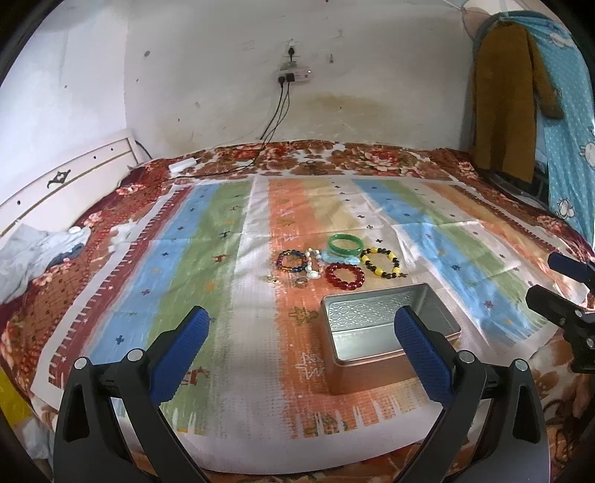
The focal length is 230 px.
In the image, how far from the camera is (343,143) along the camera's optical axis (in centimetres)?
110.6

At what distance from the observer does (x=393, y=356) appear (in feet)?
0.59

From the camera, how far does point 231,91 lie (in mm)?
942

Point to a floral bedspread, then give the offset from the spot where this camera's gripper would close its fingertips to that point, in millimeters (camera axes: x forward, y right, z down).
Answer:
(334,159), offset (897, 158, -444)

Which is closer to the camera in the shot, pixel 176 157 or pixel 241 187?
pixel 241 187

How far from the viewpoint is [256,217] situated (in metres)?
0.58

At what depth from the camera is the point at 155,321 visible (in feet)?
0.91

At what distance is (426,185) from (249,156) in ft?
2.75

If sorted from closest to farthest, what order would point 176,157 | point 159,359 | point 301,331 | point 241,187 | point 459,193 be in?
point 159,359 → point 301,331 → point 241,187 → point 459,193 → point 176,157

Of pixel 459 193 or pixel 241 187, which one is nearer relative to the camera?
pixel 241 187

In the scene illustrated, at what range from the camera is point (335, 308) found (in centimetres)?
25.7

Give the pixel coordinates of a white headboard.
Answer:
(55, 186)

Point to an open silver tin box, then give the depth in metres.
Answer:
(386,327), 0.280 metres

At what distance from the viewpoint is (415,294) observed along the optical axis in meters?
0.26

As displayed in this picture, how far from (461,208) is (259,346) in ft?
2.62

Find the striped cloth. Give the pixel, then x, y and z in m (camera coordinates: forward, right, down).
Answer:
(208, 268), at (0.395, -0.172, 0.041)

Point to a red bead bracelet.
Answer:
[344,276]

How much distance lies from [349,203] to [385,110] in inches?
32.18

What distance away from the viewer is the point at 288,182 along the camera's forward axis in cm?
79.8

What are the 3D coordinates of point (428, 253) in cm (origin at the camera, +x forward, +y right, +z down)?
(44.5, 27.7, 1.6)

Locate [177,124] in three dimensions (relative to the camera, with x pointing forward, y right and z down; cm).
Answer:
(99.3, -68.1, -66.5)

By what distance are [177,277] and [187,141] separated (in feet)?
3.34

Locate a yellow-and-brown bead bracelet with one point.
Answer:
(379, 262)
